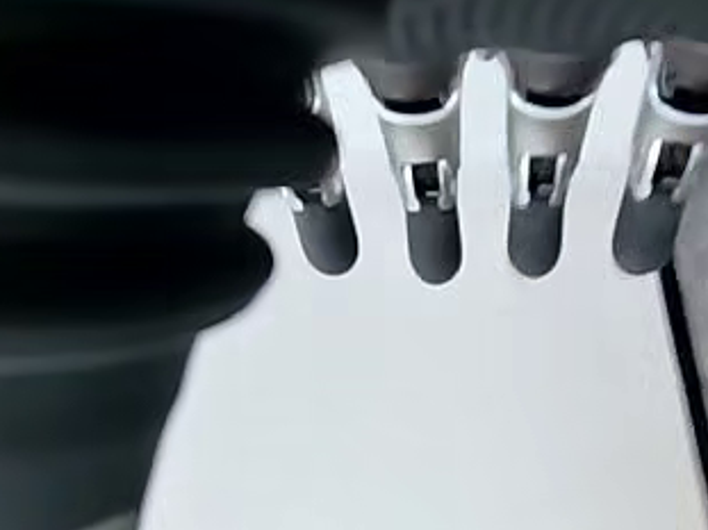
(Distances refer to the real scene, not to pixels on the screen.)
[INFO] Distance (the spot at pixel (565, 162), the spot at pixel (217, 153)): 0.106 m.
[INFO] the spot at pixel (217, 153) z distance from camera: 0.063 m.
[INFO] Euclidean the spot at pixel (35, 431)–the spot at pixel (700, 271): 1.045 m.
[INFO] true distance the spot at pixel (511, 526) to the spot at pixel (668, 374): 0.331 m.
[INFO] the spot at pixel (35, 431)-the spot at pixel (565, 162) closer to camera: The spot at pixel (35, 431).
[INFO] the spot at pixel (511, 526) depth value: 0.878 m.
[INFO] the spot at pixel (495, 497) range from camera: 0.888 m.
[INFO] the spot at pixel (700, 271) z-depth: 0.974 m.
